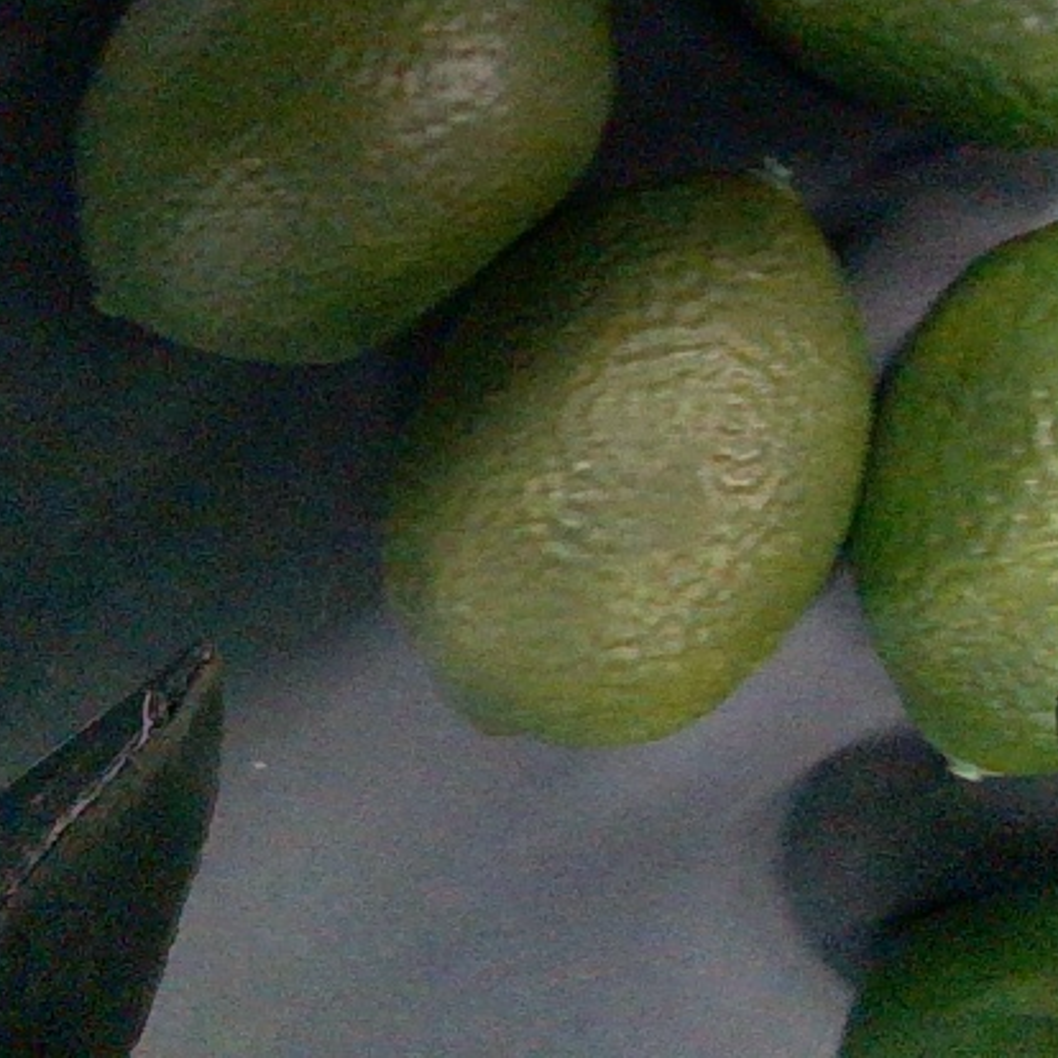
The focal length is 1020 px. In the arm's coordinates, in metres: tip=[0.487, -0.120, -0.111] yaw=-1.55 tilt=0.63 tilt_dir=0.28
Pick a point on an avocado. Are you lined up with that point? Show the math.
Avocado: pixel (632, 458)
Going straight down, the gripper lands at: (665, 649)
Gap right in the image ≈ -0.003 m
Gap up in the image ≈ 0.025 m
Image right, in the arm's axes = (cos(yaw), sin(yaw)) = (cos(-1.55), sin(-1.55)) = (0.021, -1.000)
Image up, in the arm's axes = (-sin(yaw), cos(yaw)) = (1.000, 0.021)
Move = gap right × image right + gap up × image up = -0.003 × (0.021, -1.000) + 0.025 × (1.000, 0.021) = (0.025, 0.004) m
Goal = tip + move = (0.487, -0.120) + (0.025, 0.004) = (0.512, -0.116) m
Length of the move = √(0.025² + 0.004²) = 0.025 m
Lined up (within 0.02 m)? 0.025 ≥ 0.02, so no
